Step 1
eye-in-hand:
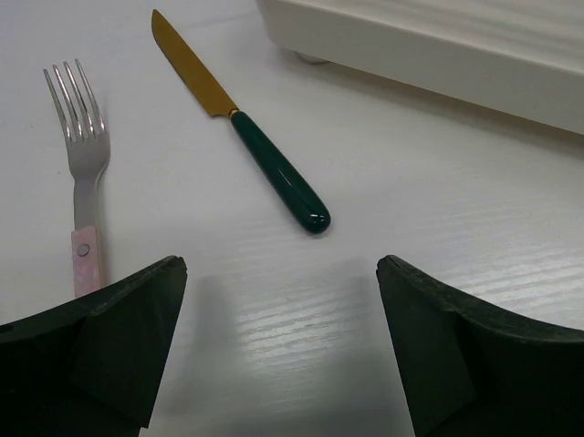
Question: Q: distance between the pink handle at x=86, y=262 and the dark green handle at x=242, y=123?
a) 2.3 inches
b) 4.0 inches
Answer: b)

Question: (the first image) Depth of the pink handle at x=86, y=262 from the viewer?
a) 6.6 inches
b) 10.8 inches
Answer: a)

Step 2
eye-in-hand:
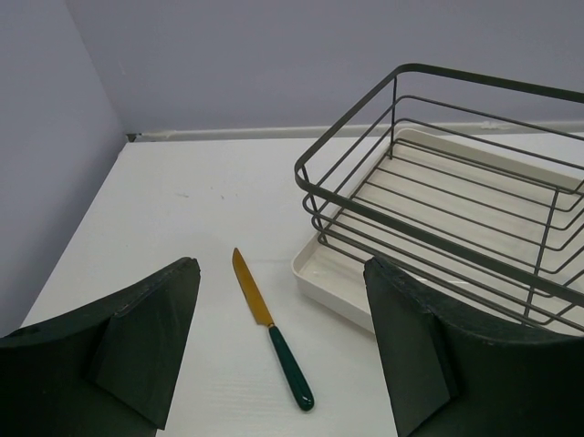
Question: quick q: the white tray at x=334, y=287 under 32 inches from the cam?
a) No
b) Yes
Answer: b)

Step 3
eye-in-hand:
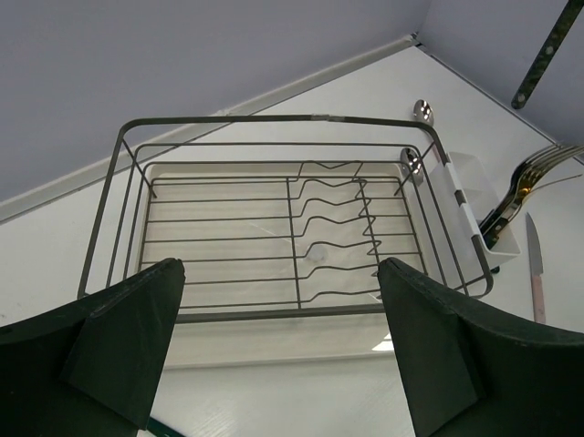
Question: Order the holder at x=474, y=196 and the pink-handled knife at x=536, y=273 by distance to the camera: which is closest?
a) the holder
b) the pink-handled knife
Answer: a)

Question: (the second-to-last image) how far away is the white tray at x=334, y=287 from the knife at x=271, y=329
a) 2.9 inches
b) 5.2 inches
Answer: a)

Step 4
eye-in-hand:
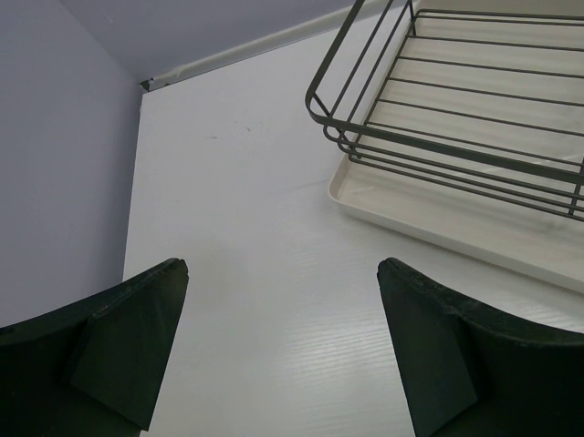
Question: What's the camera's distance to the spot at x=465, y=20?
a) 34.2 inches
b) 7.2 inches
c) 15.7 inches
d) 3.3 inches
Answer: c)

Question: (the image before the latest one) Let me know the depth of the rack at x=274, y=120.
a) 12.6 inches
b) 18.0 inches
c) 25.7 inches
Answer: b)

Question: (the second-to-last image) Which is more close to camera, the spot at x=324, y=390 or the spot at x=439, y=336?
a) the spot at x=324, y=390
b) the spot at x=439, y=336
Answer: b)

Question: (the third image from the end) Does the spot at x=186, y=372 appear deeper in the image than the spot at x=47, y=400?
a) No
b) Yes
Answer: b)

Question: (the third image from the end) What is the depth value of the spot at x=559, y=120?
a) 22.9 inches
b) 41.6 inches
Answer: a)

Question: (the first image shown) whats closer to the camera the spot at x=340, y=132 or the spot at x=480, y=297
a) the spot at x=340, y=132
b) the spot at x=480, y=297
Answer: b)

